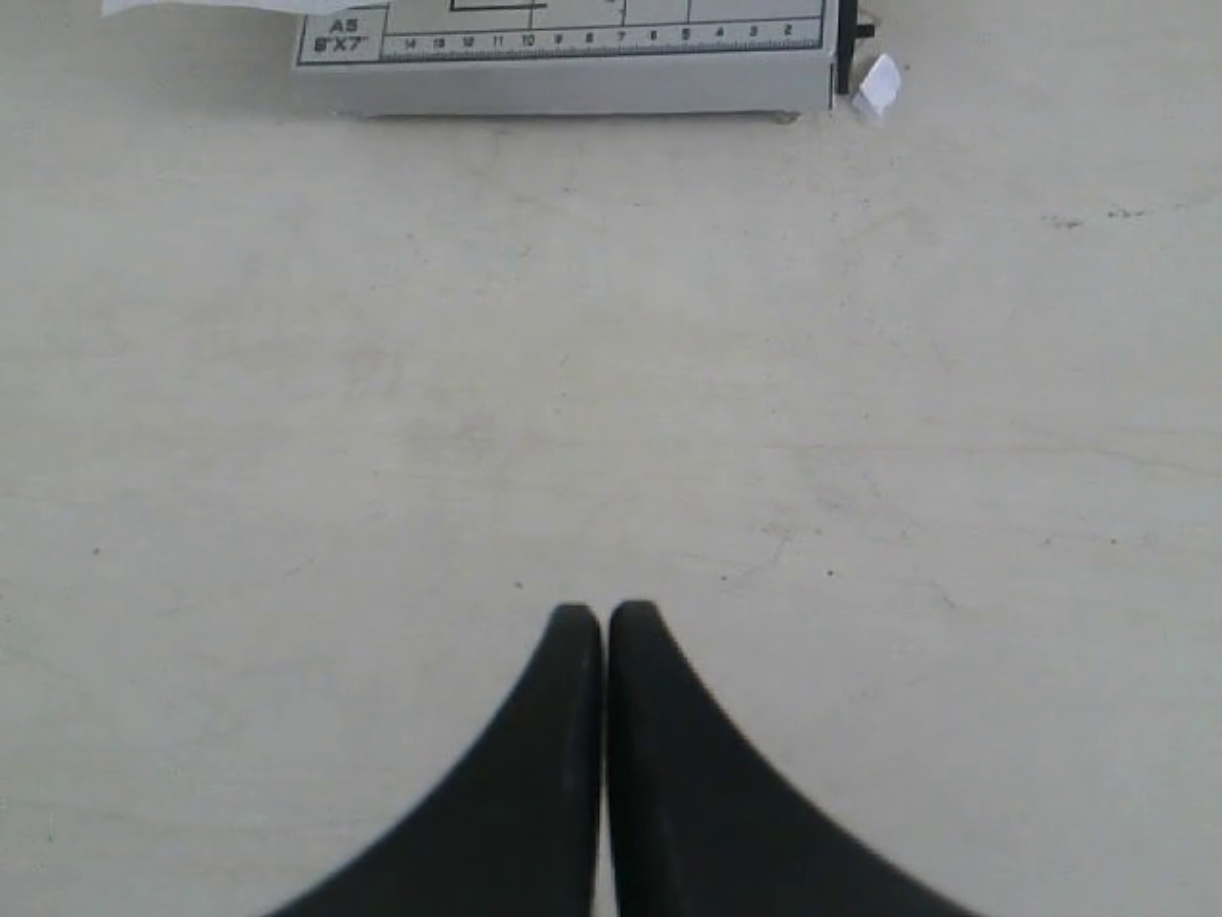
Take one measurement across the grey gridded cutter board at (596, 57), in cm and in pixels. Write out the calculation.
Physical size ≈ 17.5 cm
Edges: (296, 57), (833, 57)
Size in the image = 833 − 296 = 537 px
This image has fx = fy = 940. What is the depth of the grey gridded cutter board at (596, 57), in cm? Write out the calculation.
Distance = focal length × physical size ÷ size in the image = 940 × 17.5 ÷ 537 = 30.6 cm
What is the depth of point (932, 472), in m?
0.28
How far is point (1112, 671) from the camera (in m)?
0.26
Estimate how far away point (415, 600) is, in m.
0.31
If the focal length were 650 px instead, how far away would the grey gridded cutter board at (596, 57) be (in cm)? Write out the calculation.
Distance = focal length × physical size ÷ size in the image = 650 × 17.5 ÷ 537 = 21.2 cm
